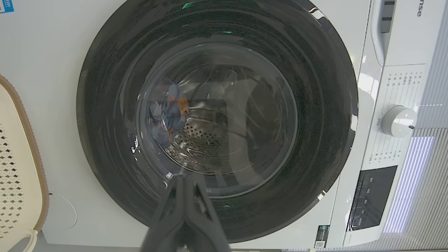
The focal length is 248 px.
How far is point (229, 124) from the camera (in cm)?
48.0
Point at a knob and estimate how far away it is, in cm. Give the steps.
Location: (396, 121)
Edge pixels: (393, 136), (403, 106)
Span in the image = sqrt((403 - 393)^2 + (136 - 106)^2) = 32 px
True span: about 5.1 cm
Depth = focal length * true span / span in the image = 248 * 5.1 / 32 = 39.5 cm
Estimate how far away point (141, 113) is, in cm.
45.7
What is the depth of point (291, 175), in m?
0.43
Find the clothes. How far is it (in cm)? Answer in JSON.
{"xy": [168, 113], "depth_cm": 53.2}
